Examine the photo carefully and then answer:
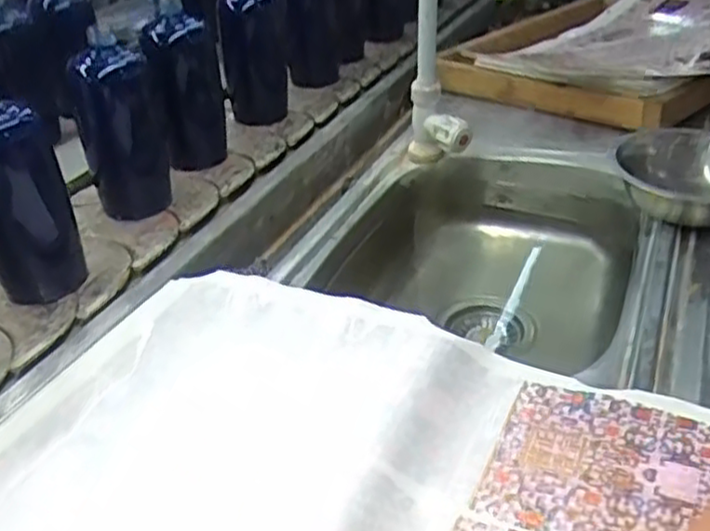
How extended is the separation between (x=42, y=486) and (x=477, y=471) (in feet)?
0.97

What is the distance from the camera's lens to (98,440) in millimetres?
533

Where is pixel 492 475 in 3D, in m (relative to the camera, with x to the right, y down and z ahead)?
(0.088, 0.134, 0.468)

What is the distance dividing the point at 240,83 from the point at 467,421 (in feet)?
2.15

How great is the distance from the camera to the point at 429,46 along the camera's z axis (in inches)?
32.90

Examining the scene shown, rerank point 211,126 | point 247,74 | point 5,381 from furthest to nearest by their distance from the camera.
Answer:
point 247,74 → point 211,126 → point 5,381

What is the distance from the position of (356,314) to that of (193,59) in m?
0.42

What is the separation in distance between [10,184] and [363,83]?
0.70m

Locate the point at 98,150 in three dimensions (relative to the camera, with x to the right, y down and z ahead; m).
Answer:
(-0.269, -0.121, 0.774)

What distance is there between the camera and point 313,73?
1.14 meters

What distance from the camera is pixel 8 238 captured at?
64.1 cm

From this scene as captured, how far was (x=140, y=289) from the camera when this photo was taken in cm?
67.2

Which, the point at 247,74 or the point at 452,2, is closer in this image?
the point at 247,74

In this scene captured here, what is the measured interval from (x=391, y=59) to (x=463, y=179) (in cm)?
40.3

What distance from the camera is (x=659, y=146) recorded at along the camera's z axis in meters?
0.78

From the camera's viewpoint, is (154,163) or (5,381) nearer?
(5,381)

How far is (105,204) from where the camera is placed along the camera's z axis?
81.3 centimetres

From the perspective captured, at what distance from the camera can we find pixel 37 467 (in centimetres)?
50.6

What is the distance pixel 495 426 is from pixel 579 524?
0.316 ft

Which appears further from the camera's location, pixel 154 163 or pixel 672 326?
pixel 154 163

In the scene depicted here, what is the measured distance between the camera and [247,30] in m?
0.95

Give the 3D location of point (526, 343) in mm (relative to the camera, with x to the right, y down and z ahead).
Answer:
(175, 80, 754)

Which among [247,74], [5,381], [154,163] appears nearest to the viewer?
[5,381]
